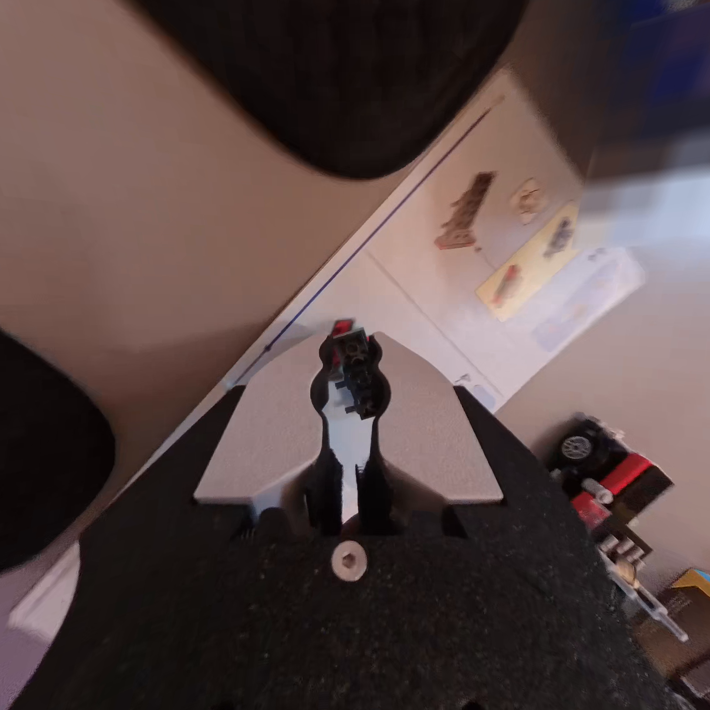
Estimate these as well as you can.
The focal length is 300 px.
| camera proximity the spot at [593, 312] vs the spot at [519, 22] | spot at [519, 22] |
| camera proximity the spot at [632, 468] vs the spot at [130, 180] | spot at [130, 180] |
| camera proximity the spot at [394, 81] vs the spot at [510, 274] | spot at [394, 81] |
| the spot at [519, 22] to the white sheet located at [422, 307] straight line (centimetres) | 12.1 |
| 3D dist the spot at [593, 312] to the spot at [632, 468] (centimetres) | 8.3 |
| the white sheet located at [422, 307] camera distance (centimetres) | 15.6 |
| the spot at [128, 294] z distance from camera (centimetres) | 14.3 |
